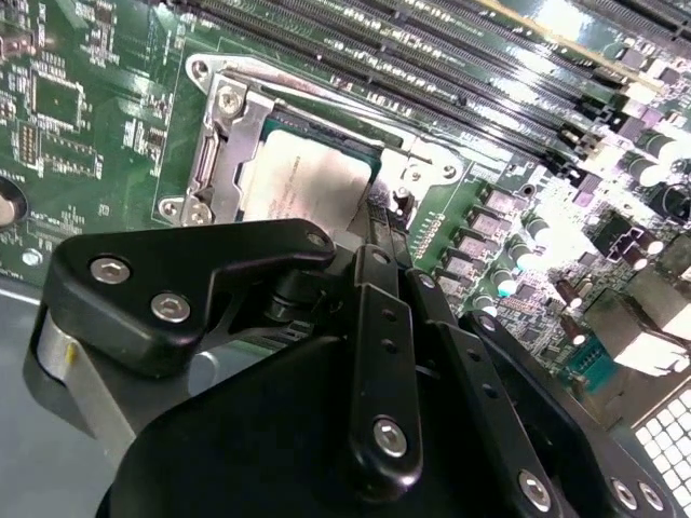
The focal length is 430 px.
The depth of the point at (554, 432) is 9.3 cm.
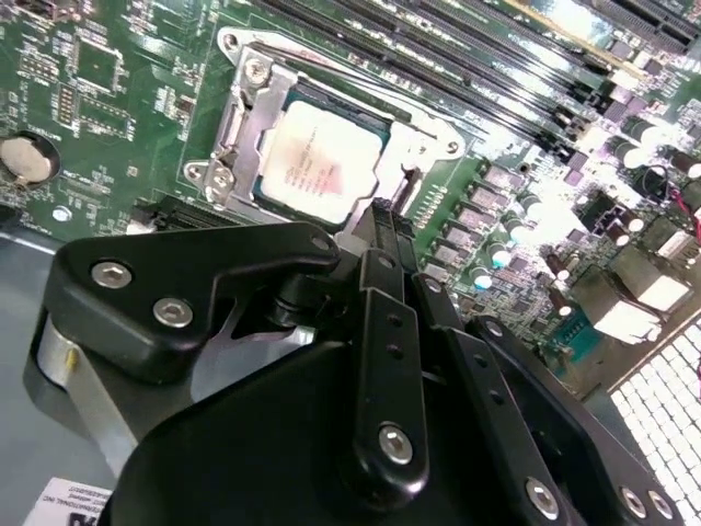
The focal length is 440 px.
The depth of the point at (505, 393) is 8.5 cm.
